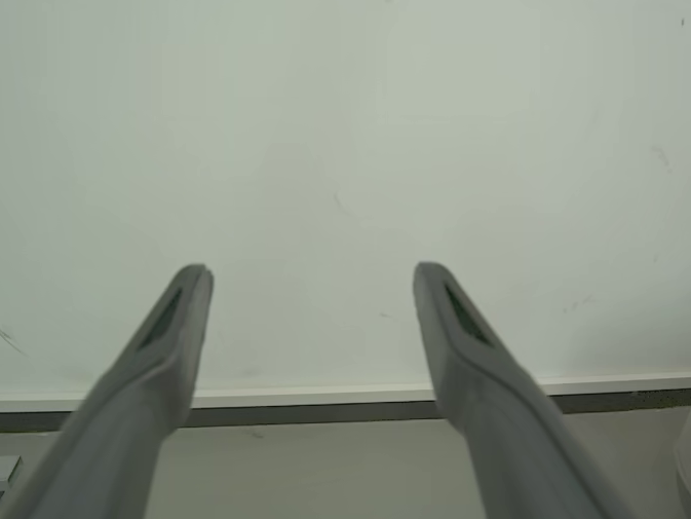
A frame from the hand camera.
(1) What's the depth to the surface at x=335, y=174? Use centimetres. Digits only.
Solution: 62.7
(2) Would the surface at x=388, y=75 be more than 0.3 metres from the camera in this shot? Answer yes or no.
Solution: Yes.
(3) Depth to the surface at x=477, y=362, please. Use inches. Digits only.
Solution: 3.3
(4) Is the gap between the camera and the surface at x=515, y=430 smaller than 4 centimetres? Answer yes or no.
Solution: No.
